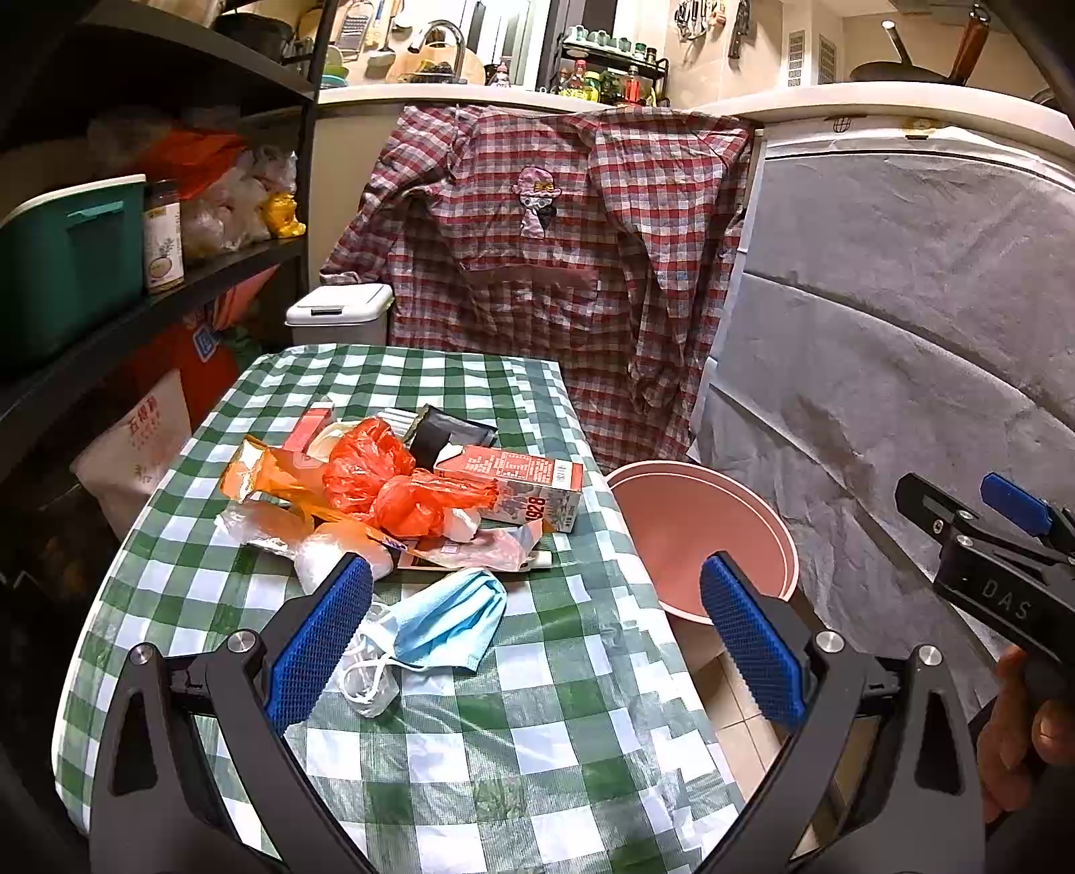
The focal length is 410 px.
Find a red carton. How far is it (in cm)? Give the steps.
Location: (535, 487)
Endpoints: (500, 520), (512, 452)
Size in pixels = √((512 − 500)² + (520 − 452)²) = 69 px
Actual size ≈ 5.7 cm
Distance from the camera = focal length × actual size / size in pixels = 410 × 5.7 / 69 = 33.9 cm
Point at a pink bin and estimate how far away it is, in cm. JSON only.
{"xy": [684, 511], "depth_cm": 53.3}
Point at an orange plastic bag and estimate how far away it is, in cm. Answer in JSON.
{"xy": [367, 456], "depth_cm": 29.0}
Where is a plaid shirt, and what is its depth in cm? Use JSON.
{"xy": [580, 241], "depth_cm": 75.0}
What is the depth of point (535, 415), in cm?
49.7
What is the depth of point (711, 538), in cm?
52.6
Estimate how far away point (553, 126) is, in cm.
65.5
